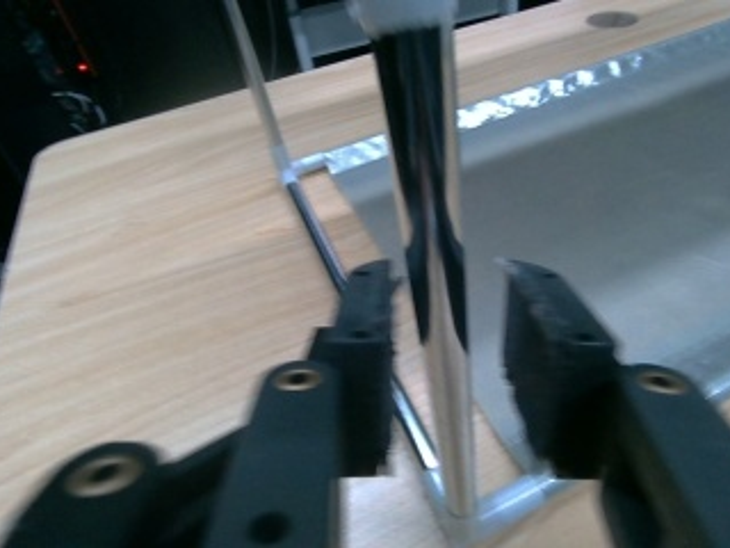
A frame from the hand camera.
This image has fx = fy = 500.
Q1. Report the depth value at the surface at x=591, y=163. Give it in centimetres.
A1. roughly 31.1 centimetres

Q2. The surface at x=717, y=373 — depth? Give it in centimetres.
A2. roughly 19.2 centimetres

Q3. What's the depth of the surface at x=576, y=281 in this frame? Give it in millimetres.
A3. roughly 241 millimetres

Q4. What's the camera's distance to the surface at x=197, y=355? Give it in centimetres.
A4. roughly 25.0 centimetres

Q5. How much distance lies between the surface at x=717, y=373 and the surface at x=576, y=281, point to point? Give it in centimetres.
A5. roughly 7.3 centimetres

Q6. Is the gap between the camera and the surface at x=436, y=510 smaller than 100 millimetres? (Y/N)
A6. N

